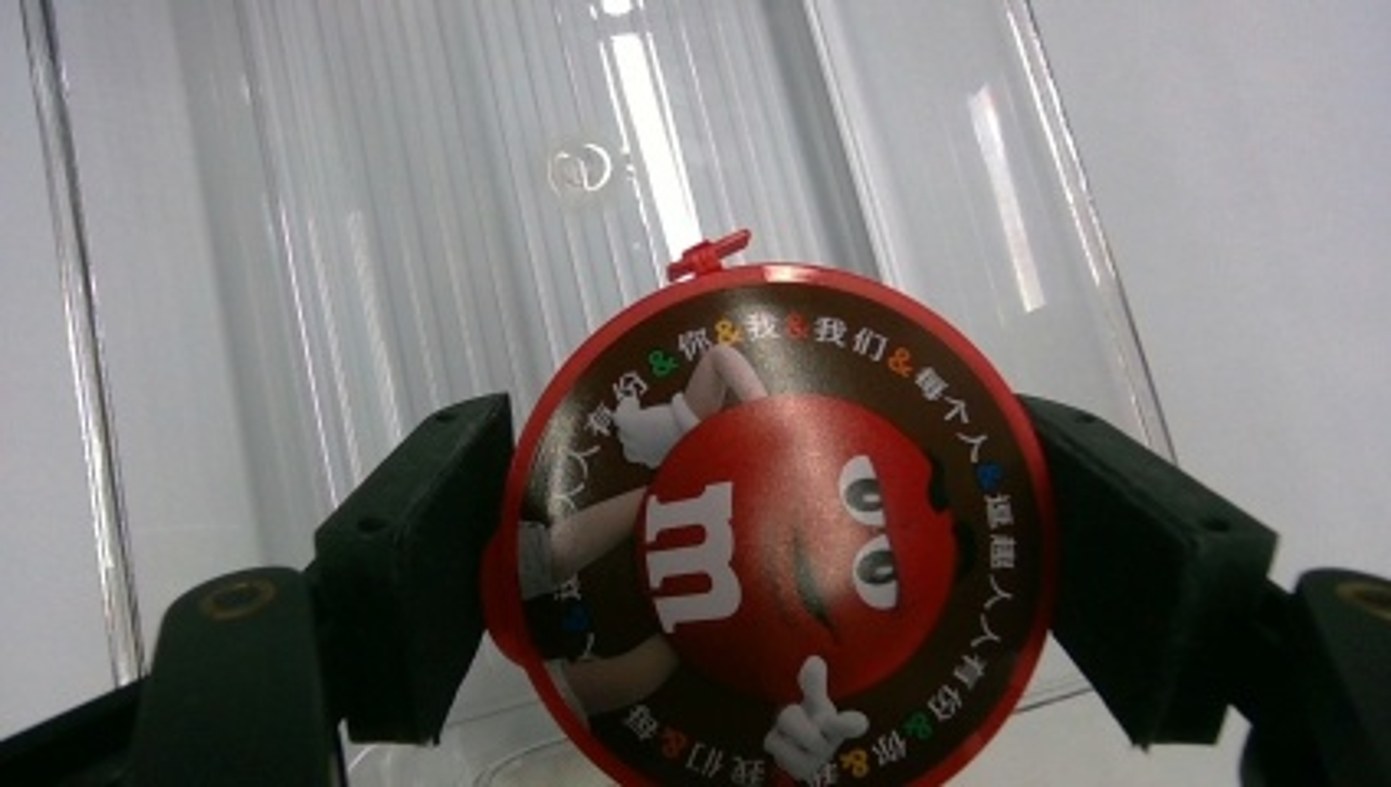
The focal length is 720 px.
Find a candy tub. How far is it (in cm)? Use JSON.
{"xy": [772, 536], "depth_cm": 7.8}
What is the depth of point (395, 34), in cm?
18.9
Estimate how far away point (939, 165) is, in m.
0.20
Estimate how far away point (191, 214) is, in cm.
17.7
